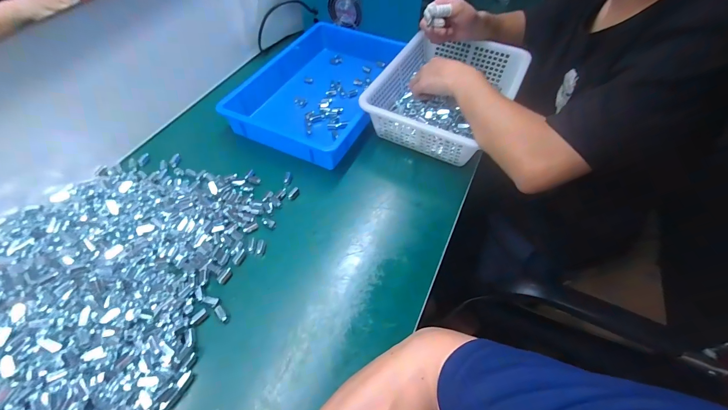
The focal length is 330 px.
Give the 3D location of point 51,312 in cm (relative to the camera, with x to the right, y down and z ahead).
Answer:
(-37.5, 12.9, 39.1)

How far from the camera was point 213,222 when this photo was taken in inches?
19.55

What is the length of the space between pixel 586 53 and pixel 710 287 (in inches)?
20.73

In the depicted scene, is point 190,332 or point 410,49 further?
point 410,49

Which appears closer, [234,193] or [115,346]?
[115,346]

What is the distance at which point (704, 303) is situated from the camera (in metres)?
0.68

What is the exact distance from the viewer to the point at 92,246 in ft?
1.48

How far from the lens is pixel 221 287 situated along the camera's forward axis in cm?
44.6

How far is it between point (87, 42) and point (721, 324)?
1.37 m

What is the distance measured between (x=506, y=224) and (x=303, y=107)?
0.49m

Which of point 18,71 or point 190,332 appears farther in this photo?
point 18,71

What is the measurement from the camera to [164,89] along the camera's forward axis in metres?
0.68

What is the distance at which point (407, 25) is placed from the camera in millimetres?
682

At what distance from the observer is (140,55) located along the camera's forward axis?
0.64m

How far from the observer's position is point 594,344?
2.116 ft

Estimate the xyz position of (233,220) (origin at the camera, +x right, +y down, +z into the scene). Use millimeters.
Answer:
(-201, 24, 504)

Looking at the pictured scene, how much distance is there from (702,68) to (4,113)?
961 millimetres

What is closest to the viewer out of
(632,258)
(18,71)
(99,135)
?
(18,71)

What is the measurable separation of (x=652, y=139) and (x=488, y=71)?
0.32 metres

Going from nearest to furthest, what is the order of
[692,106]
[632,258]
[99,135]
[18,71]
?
[692,106], [18,71], [99,135], [632,258]

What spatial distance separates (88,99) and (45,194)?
0.19 m

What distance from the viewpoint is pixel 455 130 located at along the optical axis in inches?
22.90

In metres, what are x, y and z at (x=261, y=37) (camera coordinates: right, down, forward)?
(-0.236, -0.386, 0.753)
